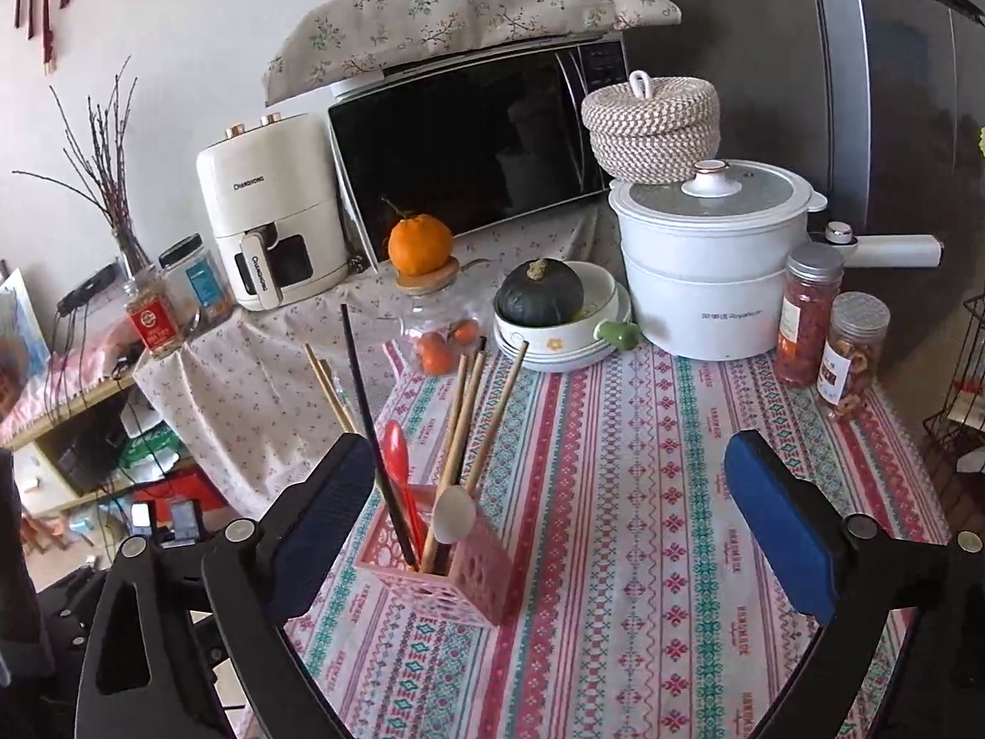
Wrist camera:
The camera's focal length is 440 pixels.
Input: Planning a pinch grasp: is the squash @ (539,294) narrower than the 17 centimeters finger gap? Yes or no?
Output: Yes.
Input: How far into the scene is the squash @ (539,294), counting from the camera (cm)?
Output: 49.1 centimeters.
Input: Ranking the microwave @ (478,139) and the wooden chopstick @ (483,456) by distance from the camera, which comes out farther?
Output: The microwave.
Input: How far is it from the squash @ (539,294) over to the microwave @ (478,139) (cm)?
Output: 25.7 centimeters.
